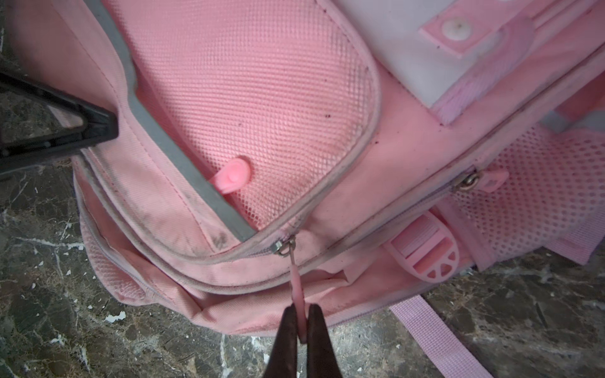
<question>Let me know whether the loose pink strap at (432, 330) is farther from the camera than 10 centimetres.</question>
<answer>yes</answer>
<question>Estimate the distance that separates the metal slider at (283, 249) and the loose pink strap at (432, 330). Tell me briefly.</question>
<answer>About 15.0 centimetres.</answer>
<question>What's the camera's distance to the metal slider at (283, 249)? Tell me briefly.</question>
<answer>Close to 10.5 centimetres.</answer>
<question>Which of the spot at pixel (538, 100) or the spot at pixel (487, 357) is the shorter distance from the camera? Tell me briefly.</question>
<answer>The spot at pixel (538, 100), by the look of it.</answer>
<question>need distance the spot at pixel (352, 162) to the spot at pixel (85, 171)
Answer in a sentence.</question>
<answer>It's about 17.8 centimetres.</answer>
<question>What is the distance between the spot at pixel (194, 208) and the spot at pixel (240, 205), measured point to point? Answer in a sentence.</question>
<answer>The distance is about 2.9 centimetres.</answer>
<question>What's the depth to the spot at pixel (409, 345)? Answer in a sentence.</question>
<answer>It's 17.1 centimetres away.</answer>
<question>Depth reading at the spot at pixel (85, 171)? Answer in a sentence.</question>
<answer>It's roughly 14.5 centimetres from the lens.</answer>
